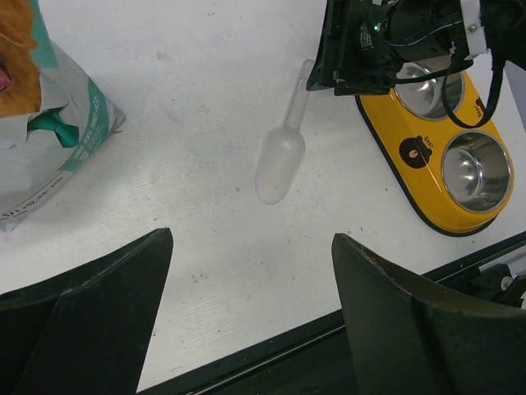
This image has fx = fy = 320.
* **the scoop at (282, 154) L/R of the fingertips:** Right.
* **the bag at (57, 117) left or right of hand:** Left.
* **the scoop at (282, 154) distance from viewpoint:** 498mm.
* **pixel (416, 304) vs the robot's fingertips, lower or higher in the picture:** Lower.
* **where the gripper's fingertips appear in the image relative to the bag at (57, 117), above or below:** Below.
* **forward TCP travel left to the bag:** 143mm.
